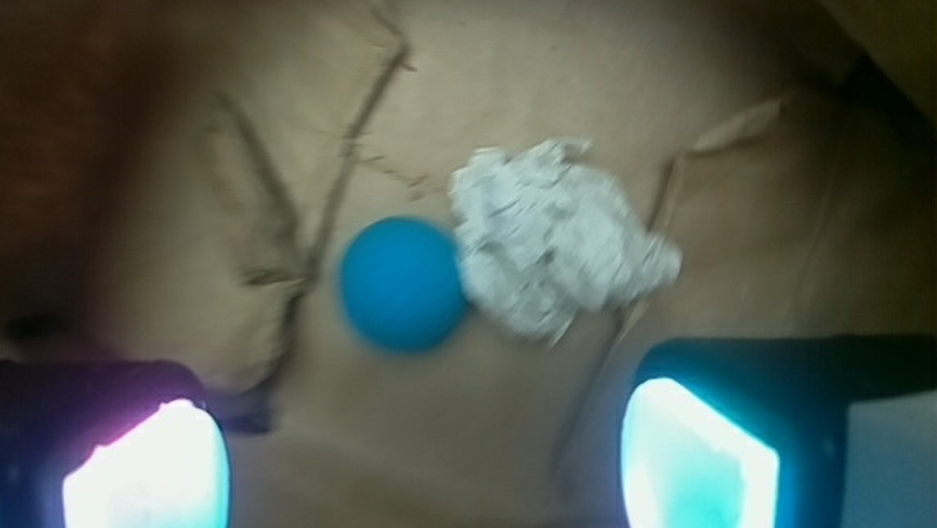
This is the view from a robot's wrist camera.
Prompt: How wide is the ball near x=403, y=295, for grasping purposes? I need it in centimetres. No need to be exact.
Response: 4 centimetres

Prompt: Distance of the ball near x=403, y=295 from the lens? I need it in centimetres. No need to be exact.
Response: 15 centimetres

